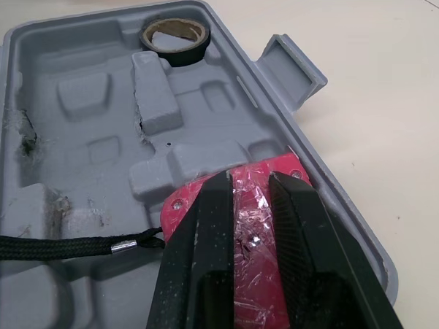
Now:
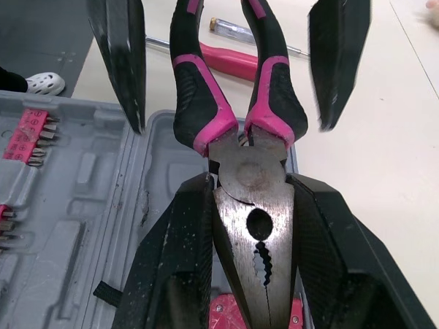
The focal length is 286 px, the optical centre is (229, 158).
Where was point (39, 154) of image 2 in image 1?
out of view
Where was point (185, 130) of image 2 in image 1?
moved
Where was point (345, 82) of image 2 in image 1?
moved
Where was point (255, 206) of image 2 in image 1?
moved
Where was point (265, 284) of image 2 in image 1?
moved
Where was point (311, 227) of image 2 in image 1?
on the gripper
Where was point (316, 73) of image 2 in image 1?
out of view
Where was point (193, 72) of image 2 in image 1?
moved
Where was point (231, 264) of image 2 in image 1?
on the gripper
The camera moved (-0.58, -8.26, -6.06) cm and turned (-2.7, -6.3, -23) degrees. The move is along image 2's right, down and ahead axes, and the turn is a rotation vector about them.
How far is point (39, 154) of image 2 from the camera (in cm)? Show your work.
Same point in image 1: out of view, so can't triangulate
Estimated depth ~ 20.3 cm
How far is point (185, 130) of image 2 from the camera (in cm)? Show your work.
Same point in image 1: it moved, so can't triangulate
Estimated depth ~ 9.3 cm
